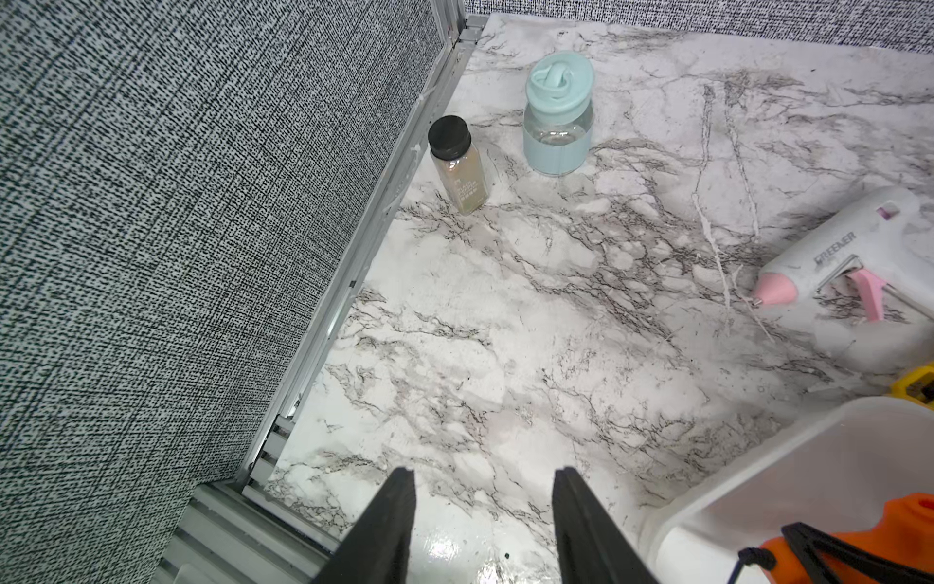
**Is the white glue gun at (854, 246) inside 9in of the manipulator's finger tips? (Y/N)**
N

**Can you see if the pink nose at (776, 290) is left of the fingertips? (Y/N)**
N

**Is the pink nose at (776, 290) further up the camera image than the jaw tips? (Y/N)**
Y

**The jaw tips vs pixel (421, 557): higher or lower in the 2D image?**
Higher

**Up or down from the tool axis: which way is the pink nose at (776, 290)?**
Down

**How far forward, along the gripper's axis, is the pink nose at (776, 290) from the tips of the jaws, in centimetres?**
Roughly 21cm

